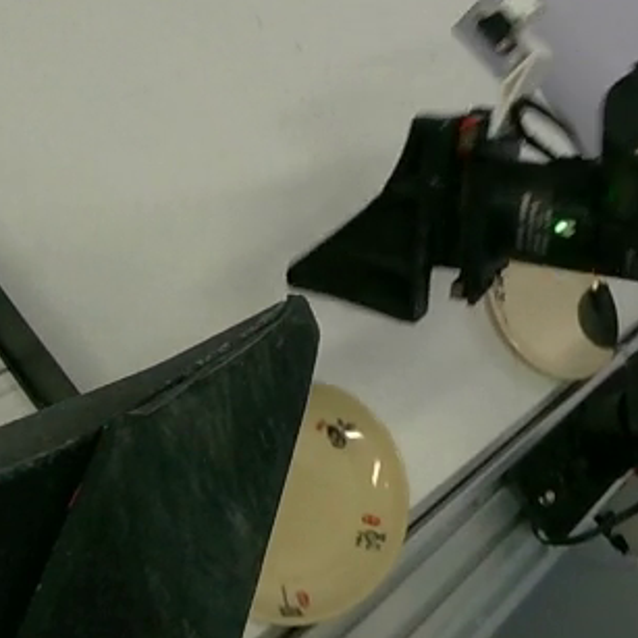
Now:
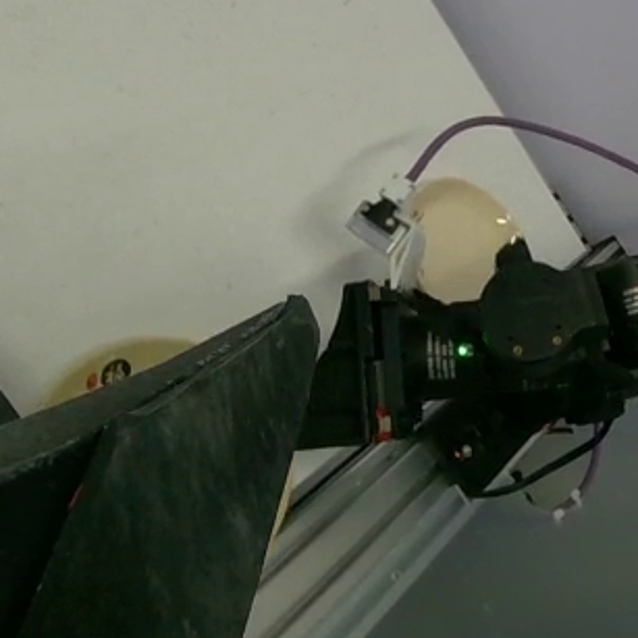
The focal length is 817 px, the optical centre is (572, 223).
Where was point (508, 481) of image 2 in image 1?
[591, 525]
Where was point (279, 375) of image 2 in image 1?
on the gripper
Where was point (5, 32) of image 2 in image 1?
[126, 110]
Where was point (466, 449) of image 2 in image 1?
[550, 495]
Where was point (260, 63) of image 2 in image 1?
[352, 125]
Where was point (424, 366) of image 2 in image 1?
moved
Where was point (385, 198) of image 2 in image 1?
moved
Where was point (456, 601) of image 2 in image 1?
out of view
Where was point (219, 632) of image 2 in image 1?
on the gripper
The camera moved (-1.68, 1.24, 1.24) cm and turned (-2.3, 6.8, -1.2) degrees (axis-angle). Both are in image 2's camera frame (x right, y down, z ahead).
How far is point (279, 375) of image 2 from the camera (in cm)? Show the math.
In image 1: it moves with the camera, so can't triangulate
Depth by eye ≈ 13.2 cm
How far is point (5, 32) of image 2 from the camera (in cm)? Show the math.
In image 1: (126, 110)
Lens distortion: too large to triangulate
Depth by eye ≈ 51.3 cm
